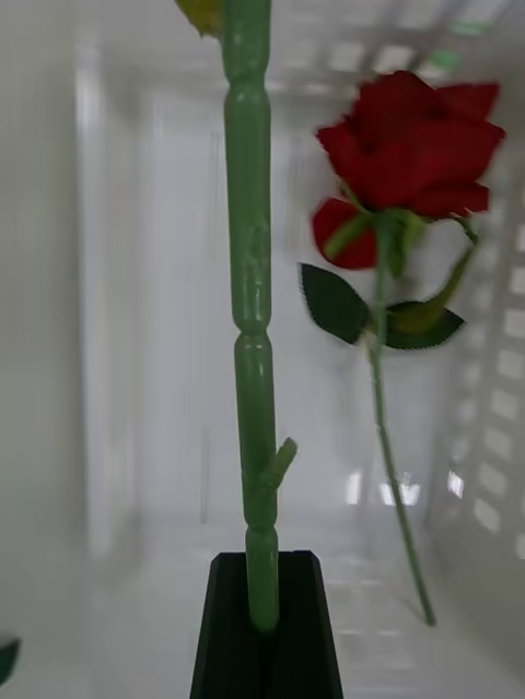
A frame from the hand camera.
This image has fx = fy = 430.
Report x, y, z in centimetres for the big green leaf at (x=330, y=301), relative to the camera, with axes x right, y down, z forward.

(4.6, -3.0, 26.6)

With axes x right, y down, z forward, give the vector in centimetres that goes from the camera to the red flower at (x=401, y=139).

(7.3, -10.7, 21.6)

